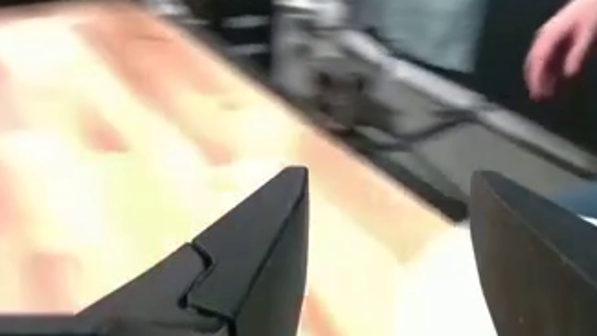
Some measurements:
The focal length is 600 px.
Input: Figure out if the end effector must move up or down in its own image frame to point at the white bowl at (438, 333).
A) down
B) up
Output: A
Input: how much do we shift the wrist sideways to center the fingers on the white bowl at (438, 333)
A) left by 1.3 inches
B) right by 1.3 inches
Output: B
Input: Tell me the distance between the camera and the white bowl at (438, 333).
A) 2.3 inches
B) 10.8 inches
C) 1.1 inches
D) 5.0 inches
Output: B
